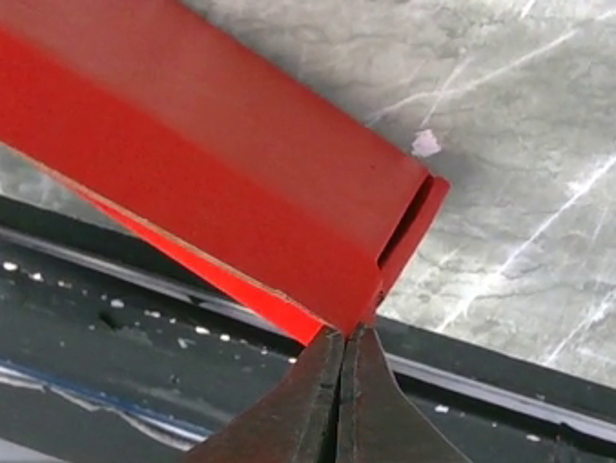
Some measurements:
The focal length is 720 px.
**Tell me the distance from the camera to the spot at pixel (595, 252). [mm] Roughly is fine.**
Around 228 millimetres.

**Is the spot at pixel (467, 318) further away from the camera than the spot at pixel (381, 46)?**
Yep.

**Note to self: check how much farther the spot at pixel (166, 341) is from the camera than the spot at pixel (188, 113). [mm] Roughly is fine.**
Around 131 millimetres.

